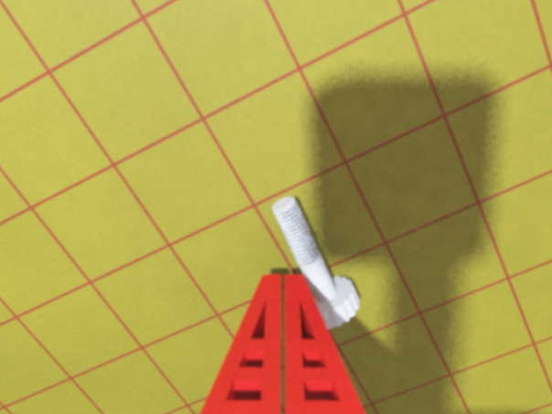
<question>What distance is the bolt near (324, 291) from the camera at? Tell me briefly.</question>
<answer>The distance between the lens and the bolt near (324, 291) is 5.1 inches.</answer>
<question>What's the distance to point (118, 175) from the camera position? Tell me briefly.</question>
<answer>Relative to the camera, point (118, 175) sits at a depth of 5.0 inches.</answer>
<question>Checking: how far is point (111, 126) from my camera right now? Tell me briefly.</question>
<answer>The camera sees point (111, 126) at a depth of 4.8 inches.</answer>
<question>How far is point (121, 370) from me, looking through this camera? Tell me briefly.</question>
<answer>Measured from the camera, point (121, 370) is 6.0 inches away.</answer>
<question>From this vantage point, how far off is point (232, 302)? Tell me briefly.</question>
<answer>Point (232, 302) appears at a camera distance of 5.6 inches.</answer>
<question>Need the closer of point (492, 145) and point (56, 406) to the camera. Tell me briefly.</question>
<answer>Looking at point (492, 145) and point (56, 406), the camera sits closer to point (492, 145).</answer>
